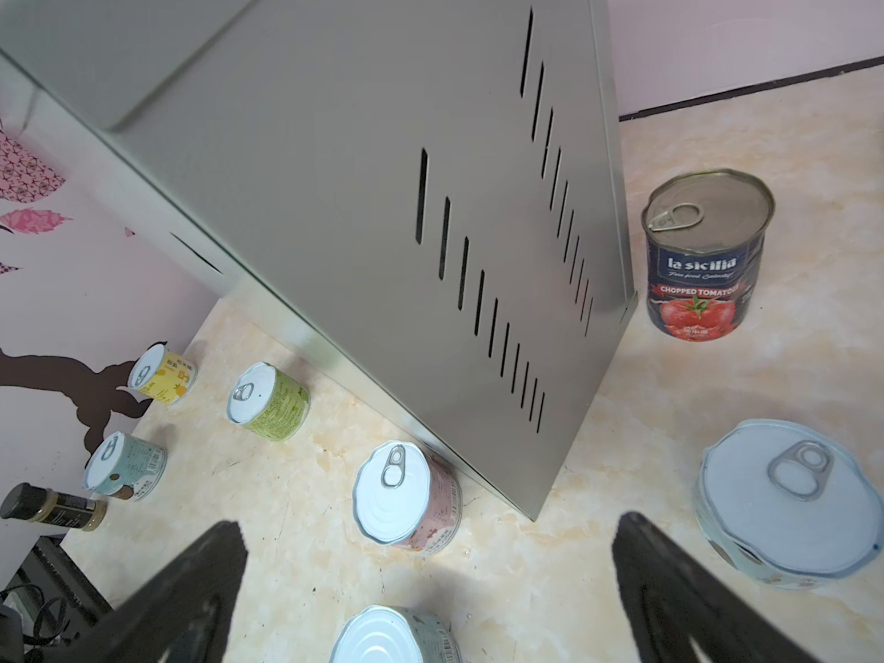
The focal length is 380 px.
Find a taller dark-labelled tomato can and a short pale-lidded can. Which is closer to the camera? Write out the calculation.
Taller dark-labelled tomato can: pixel (707, 215), depth ~ 26.1 cm
Short pale-lidded can: pixel (406, 494), depth ~ 30.1 cm
Compare the depths: 26.1 < 30.1
Closer: taller dark-labelled tomato can
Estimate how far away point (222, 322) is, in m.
0.707
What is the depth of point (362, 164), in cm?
11.2
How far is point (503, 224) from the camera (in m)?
0.173
